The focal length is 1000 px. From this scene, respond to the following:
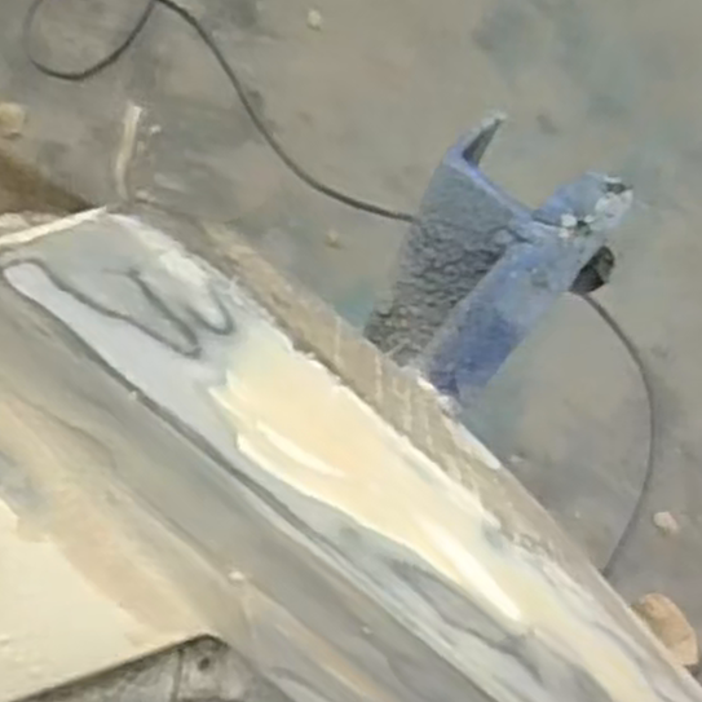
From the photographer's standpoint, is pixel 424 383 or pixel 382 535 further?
pixel 424 383

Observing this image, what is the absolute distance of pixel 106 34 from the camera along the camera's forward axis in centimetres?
138.5

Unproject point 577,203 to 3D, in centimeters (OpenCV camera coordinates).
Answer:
(7.9, -5.0, 34.9)

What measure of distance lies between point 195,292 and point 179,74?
1193 millimetres

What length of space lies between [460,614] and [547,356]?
111.0 cm

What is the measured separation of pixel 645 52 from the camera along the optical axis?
138.1 cm

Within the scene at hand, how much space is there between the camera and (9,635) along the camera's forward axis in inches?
10.07

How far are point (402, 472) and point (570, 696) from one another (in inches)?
3.08

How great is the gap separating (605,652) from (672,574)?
104.8cm

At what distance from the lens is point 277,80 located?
1343mm

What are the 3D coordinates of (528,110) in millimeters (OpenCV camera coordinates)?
(234, -310, 1325)

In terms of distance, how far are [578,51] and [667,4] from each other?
0.504 ft

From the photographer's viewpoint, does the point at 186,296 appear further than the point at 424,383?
No

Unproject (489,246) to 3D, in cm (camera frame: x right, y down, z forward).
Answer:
(5.1, -3.7, 36.5)

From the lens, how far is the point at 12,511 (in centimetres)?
24.7

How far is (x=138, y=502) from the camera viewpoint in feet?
0.811

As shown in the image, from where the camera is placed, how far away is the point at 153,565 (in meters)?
0.259

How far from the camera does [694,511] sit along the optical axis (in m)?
1.248

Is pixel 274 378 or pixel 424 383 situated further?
pixel 424 383

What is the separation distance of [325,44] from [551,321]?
462mm

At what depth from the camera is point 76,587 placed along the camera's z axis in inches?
10.18
